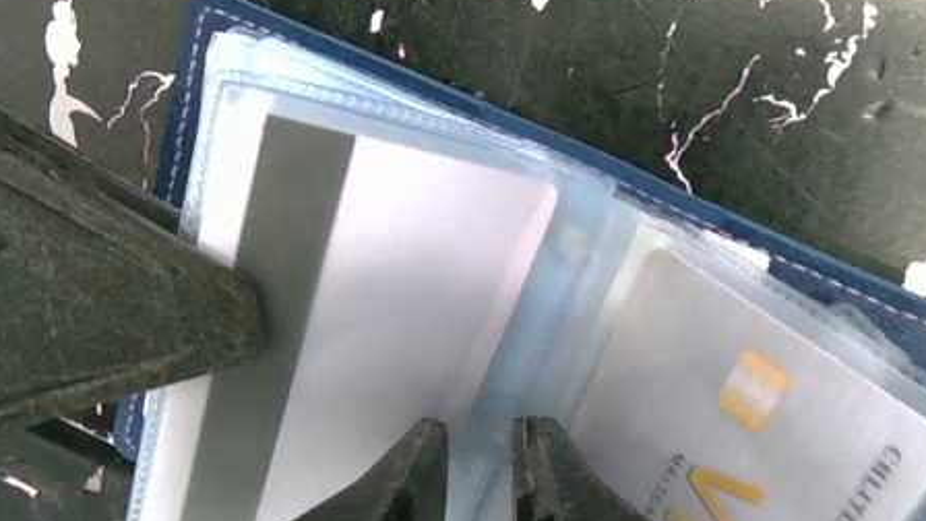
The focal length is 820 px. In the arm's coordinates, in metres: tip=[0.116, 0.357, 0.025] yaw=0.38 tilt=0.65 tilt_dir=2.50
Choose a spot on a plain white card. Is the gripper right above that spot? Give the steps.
Plain white card: pixel (408, 302)
Going straight down, the gripper lands at: (478, 432)
Error right in the picture ≈ -0.006 m
Error up in the picture ≈ 0.028 m
Picture right, in the arm's axes = (cos(yaw), sin(yaw)) = (cos(0.38), sin(0.38)) = (0.929, 0.371)
Picture up, in the arm's axes = (-sin(yaw), cos(yaw)) = (-0.371, 0.929)
Move = error right · picture right + error up · picture up = -0.006 · (0.929, 0.371) + 0.028 · (-0.371, 0.929) = (-0.016, 0.024) m
New position = tip + move = (0.116, 0.357) + (-0.016, 0.024) = (0.100, 0.381) m
Distance to move = √((-0.016)² + 0.024²) = 0.029 m
Lined up (within 0.02 m)? 0.029 ≥ 0.02, so no
